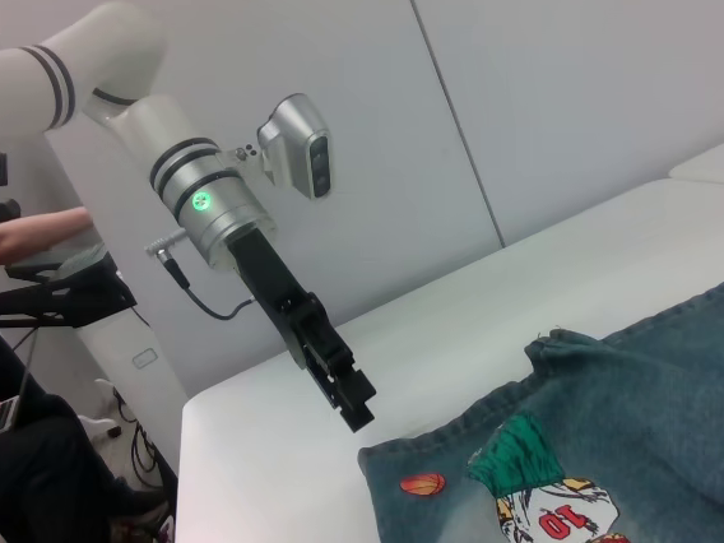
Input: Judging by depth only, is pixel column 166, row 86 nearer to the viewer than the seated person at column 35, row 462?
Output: yep
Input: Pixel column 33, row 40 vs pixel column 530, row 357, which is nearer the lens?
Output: pixel column 530, row 357
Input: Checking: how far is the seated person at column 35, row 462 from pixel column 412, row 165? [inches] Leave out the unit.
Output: 45.8
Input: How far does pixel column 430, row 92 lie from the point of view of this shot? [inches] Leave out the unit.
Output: 32.8
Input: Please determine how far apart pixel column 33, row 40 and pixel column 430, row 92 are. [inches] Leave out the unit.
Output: 15.5
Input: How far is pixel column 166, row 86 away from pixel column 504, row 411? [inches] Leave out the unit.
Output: 18.8
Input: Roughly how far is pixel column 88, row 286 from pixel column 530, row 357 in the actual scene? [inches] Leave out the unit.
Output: 58.7
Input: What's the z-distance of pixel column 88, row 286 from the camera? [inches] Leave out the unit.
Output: 71.8
